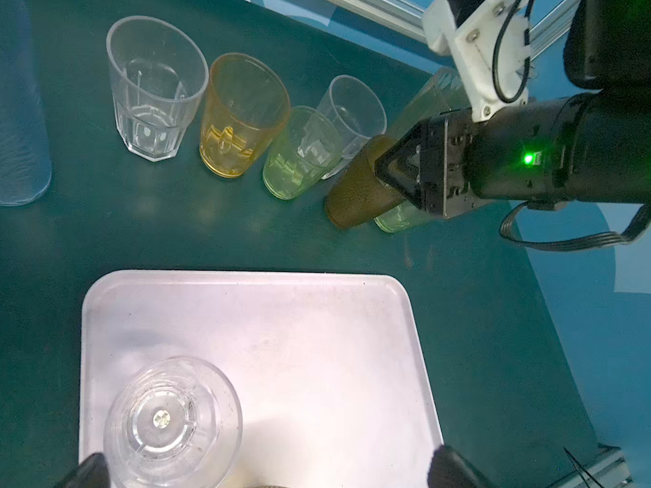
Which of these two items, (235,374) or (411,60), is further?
(411,60)

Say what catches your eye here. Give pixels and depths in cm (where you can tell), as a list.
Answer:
- tray (311, 361): 33.9 cm
- clear tumbler (172, 430)

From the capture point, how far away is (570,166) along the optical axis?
7.77 inches

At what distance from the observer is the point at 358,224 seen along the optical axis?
1.506ft

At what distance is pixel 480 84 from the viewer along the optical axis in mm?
239

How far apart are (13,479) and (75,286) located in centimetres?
13.5

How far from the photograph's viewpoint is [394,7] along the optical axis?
21.73 inches

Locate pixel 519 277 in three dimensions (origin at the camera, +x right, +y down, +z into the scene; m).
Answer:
(0.343, 0.061, 0.647)

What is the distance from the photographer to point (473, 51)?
0.778 feet

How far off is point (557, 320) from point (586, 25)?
62.3 centimetres

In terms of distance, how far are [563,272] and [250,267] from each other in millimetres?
612

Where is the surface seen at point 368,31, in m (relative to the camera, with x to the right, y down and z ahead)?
(0.066, -0.343, 0.619)

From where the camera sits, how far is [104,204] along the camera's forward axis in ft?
0.90

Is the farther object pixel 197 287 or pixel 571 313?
pixel 571 313

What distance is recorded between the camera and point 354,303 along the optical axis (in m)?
0.40

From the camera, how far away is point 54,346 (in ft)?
0.70

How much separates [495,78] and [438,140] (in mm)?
50

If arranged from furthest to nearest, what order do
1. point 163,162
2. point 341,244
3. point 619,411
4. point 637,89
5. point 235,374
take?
point 619,411, point 341,244, point 163,162, point 235,374, point 637,89
